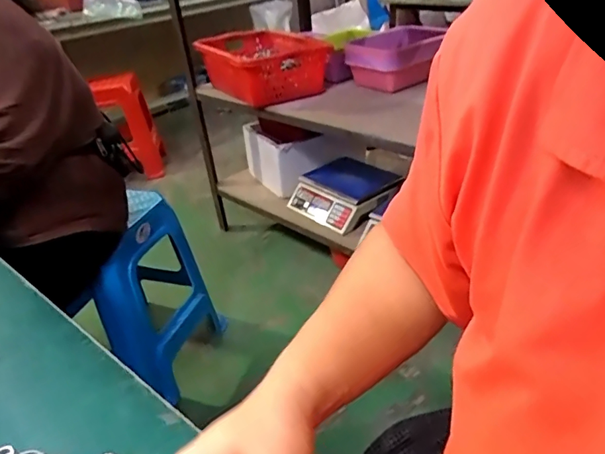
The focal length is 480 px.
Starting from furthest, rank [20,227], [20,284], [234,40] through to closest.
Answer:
[234,40] > [20,227] > [20,284]

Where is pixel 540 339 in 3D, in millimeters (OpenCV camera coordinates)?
(86, 41, 175)

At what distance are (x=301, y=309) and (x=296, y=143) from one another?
0.509m

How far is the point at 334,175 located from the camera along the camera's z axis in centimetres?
146.3

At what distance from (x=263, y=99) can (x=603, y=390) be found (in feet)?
3.694

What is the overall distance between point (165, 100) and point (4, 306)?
1729 mm

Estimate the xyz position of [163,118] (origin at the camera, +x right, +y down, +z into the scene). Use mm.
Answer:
(-639, -499, 2222)

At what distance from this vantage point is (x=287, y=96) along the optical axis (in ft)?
4.042

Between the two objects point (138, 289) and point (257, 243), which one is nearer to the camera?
point (138, 289)

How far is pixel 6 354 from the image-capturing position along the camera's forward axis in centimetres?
43.6

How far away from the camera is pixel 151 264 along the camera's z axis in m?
1.336

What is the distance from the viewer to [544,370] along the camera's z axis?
0.173 meters

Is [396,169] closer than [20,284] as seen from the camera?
No

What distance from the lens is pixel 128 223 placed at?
1.054 m

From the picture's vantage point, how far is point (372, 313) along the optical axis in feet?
1.065

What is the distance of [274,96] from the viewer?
3.960ft

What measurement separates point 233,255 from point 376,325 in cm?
139.2

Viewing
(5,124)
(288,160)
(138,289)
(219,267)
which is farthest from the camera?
(219,267)

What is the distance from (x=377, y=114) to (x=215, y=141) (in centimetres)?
111.5

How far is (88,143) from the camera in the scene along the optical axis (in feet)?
2.790

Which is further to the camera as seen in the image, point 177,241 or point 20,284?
point 177,241

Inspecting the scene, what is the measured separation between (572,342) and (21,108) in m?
0.752

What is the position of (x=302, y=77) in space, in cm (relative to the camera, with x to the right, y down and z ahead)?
(0.1, -38.7, 125.8)
